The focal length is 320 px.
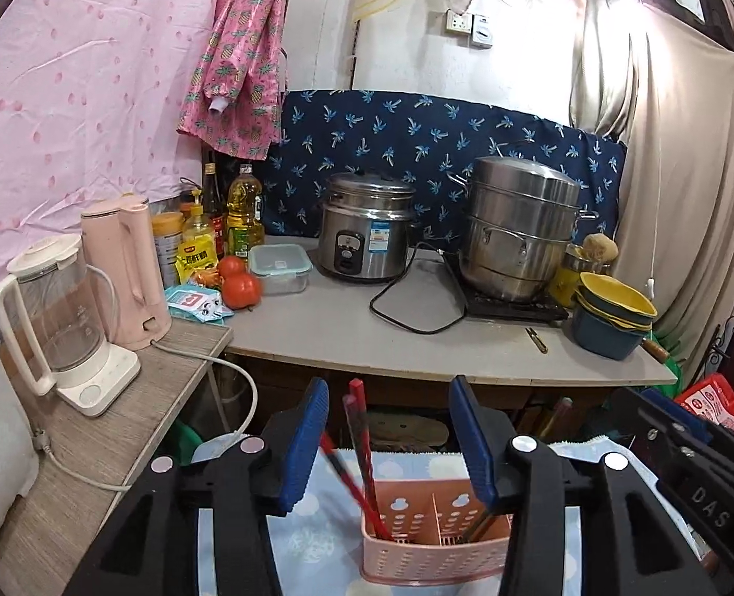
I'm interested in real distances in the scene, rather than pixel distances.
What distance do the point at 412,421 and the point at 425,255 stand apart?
0.569 meters

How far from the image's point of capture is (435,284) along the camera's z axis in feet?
2.880

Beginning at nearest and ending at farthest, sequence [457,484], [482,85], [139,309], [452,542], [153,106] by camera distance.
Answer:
[457,484], [452,542], [139,309], [153,106], [482,85]

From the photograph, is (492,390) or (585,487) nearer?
(585,487)

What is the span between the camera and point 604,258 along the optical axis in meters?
0.732

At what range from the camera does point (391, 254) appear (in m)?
0.813

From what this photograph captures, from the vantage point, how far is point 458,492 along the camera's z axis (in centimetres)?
24.6

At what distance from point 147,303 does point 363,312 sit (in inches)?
17.61

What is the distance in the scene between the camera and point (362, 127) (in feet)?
2.960

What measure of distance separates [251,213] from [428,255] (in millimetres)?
601

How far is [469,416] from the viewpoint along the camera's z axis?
0.093 meters

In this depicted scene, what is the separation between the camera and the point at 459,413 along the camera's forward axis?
104 millimetres

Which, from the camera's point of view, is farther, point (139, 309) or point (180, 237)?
point (180, 237)

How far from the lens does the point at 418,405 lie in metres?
0.709

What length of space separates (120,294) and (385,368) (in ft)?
1.547

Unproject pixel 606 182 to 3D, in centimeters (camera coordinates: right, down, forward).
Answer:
(80.2, -39.6, 81.1)

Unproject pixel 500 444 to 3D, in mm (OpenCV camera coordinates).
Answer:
(37, 42, 78)

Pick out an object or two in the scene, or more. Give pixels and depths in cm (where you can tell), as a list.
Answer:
- rice cooker (365, 232): 75.5 cm
- blender (58, 320)
- pink slotted utensil basket (433, 547): 18.2 cm
- wooden side shelf (125, 430): 31.0 cm
- steel steamer pot (522, 232): 63.4 cm
- blue dotted cloth (313, 559): 26.5 cm
